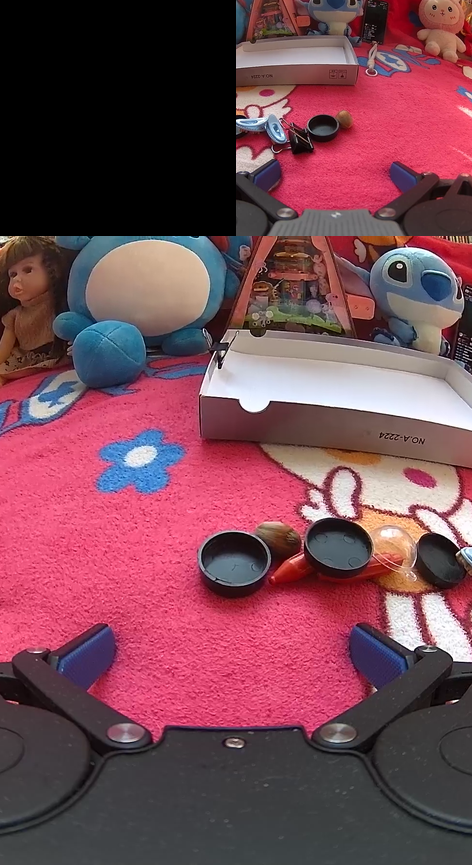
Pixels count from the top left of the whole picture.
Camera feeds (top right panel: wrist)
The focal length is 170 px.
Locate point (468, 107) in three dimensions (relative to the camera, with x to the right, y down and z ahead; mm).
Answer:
(211, -19, 269)

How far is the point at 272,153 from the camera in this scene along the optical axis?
158 millimetres

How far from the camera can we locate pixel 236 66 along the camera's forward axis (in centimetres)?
32.0

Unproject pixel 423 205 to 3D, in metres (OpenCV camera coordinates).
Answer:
(0.028, 0.034, 0.058)

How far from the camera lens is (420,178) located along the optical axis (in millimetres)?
95

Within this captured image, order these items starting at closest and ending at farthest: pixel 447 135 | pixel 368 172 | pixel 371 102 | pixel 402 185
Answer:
1. pixel 402 185
2. pixel 368 172
3. pixel 447 135
4. pixel 371 102

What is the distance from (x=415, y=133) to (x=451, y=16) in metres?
0.495

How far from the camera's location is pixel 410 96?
0.270 meters

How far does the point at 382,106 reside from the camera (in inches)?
9.46

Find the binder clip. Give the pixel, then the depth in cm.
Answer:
(300,139), 16.1 cm

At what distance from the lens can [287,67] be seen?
24.2 centimetres

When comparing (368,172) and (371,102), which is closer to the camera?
(368,172)

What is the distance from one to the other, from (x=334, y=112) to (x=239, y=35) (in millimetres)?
442

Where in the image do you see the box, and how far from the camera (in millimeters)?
(283,75), 250 millimeters

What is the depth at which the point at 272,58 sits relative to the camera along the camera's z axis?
0.361m

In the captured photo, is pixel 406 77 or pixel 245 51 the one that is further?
pixel 245 51

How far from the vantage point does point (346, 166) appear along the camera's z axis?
0.509 feet

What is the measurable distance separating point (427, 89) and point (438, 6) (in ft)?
1.243

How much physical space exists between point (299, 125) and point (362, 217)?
156 millimetres
